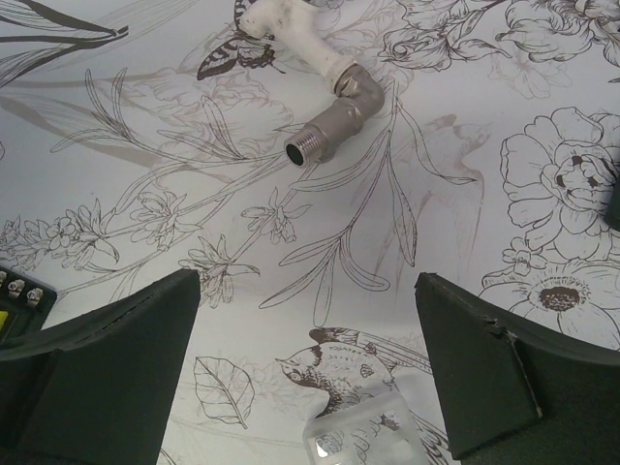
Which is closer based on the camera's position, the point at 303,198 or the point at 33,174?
the point at 303,198

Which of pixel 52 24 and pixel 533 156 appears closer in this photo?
pixel 533 156

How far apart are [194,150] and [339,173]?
0.105 meters

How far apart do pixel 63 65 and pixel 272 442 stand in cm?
31.9

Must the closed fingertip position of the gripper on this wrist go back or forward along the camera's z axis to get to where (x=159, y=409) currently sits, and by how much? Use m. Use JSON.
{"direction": "back", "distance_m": 0.037}

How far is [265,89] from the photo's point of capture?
0.914ft

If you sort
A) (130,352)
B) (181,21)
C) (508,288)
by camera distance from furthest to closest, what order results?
(181,21)
(508,288)
(130,352)

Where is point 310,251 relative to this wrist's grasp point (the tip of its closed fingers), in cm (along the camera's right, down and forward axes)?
(0.4, -0.7, 9.6)

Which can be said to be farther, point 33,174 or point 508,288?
point 33,174

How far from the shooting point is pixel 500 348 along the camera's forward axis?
85mm

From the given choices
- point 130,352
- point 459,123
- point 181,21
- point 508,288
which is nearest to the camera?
point 130,352

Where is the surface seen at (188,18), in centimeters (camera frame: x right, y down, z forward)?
(-10.0, -17.2, 30.1)

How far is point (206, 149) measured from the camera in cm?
27.0

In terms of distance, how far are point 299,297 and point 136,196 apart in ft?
0.446

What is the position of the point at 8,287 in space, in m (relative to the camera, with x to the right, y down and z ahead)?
(-0.200, 0.035, 0.247)

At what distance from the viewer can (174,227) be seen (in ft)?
0.843

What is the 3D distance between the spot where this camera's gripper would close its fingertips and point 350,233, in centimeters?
10.3

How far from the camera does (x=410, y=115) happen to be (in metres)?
0.264

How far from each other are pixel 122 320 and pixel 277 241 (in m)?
0.159

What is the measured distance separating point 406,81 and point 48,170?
0.268 meters

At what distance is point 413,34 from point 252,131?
0.140 metres

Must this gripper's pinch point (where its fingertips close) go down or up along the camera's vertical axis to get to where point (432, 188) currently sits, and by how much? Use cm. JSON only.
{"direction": "up", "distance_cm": 4.8}

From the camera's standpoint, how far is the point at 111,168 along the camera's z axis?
27.2cm

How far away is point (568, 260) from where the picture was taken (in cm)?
23.1

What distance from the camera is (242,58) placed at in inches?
11.30

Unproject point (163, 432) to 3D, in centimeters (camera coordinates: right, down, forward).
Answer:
(-4.6, 6.1, 11.6)

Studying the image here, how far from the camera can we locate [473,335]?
10.0cm
